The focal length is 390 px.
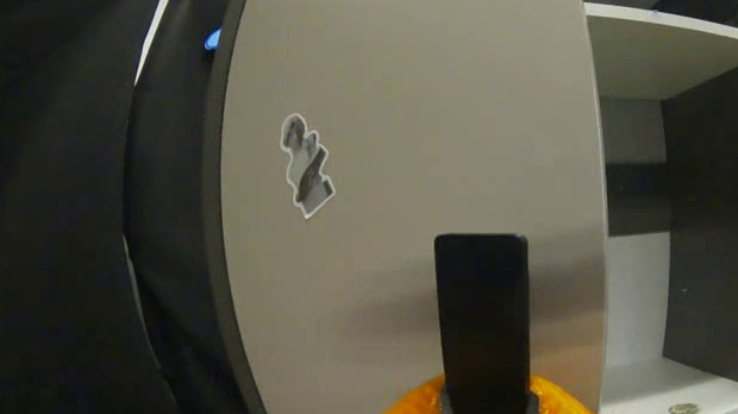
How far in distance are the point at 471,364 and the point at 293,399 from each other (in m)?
0.19

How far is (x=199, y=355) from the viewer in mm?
665

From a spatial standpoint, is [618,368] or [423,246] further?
[618,368]

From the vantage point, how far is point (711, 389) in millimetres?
239

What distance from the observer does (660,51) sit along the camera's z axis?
24.5 centimetres

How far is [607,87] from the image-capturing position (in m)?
0.37

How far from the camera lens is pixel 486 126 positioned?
0.658 feet

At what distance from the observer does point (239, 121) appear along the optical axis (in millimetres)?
235

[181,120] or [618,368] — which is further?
[181,120]

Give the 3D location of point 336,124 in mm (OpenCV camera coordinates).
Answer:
(-21, -54, 221)

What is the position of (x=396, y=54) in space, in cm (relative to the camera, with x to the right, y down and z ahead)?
(1.1, -10.4, 21.4)

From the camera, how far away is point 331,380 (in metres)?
0.23

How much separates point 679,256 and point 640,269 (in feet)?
0.20

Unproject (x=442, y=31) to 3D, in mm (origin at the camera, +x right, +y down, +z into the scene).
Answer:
(37, -121, 207)

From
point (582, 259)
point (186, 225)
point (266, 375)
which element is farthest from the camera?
point (186, 225)

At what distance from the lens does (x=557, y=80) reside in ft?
0.62

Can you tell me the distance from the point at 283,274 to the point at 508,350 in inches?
6.29

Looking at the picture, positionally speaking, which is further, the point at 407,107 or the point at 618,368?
the point at 618,368

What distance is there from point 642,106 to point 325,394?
52.9cm

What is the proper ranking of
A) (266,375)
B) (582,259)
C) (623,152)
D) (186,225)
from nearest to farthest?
(582,259) → (266,375) → (623,152) → (186,225)

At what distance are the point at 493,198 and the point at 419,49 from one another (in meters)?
0.11

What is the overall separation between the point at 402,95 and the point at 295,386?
0.732ft

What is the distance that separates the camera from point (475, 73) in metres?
0.20
